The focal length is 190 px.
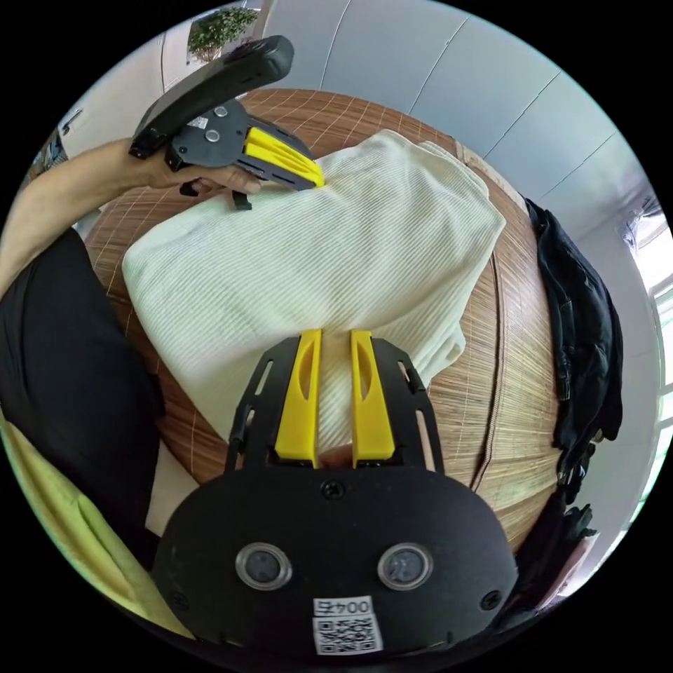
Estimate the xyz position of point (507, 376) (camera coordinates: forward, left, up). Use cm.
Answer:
(24.8, -27.8, -5.7)

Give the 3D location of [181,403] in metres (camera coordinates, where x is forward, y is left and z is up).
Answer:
(0.161, 0.168, -0.065)

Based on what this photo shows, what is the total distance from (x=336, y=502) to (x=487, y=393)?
0.982 ft

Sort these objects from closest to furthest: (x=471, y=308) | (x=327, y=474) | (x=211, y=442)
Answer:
(x=327, y=474) < (x=211, y=442) < (x=471, y=308)

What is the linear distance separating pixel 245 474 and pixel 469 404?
28.1 centimetres

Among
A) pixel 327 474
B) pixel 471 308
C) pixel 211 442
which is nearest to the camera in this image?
pixel 327 474

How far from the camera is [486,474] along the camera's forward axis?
0.209m

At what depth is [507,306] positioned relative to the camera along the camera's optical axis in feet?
0.919

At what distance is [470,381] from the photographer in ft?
0.770

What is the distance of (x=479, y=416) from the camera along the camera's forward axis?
228 millimetres

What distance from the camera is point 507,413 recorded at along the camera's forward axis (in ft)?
0.778

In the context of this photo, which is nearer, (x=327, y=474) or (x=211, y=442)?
(x=327, y=474)

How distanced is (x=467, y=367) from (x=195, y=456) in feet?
1.164

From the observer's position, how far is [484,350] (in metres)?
0.250

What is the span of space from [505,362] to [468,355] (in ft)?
0.305

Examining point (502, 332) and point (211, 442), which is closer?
point (211, 442)

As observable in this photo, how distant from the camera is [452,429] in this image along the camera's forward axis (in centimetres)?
21.6

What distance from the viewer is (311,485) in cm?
4.6

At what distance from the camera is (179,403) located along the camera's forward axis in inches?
6.33

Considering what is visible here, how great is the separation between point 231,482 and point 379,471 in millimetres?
44

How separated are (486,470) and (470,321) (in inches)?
9.31

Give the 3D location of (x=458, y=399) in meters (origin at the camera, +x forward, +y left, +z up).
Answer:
(0.226, -0.160, -0.076)
